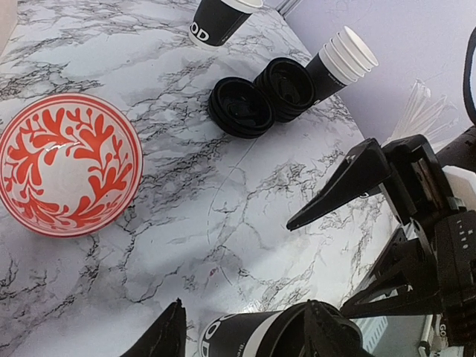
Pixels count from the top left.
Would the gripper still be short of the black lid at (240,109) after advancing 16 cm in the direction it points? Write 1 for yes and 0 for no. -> 1
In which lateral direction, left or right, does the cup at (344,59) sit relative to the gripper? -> Right for the cup at (344,59).
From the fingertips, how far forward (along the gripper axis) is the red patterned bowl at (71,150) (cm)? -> About 11.7 cm.
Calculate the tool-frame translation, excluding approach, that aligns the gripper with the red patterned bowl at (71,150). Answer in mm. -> Go 152 mm left and 37 mm up.
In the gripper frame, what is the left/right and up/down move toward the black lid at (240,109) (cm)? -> It's 0.5 cm left and 4.1 cm up in the gripper's frame.
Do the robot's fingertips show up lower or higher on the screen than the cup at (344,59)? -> The robot's fingertips are lower in the picture.
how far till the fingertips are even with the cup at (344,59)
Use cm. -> The cup at (344,59): 34.1 cm.
